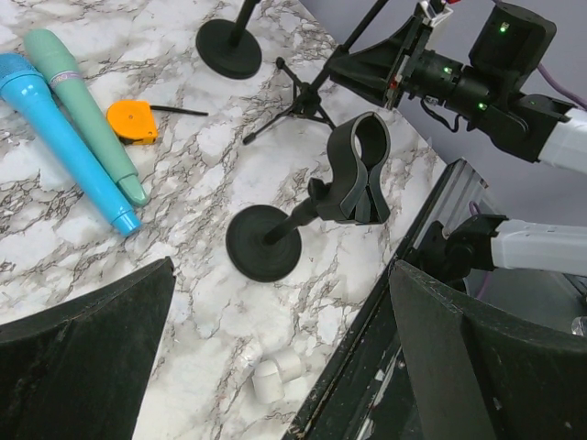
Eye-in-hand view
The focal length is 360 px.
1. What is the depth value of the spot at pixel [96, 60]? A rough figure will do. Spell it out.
nineteen inches
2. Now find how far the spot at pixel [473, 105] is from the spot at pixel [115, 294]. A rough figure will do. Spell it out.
eighteen inches
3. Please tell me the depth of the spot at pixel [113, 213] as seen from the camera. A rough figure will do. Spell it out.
sixteen inches
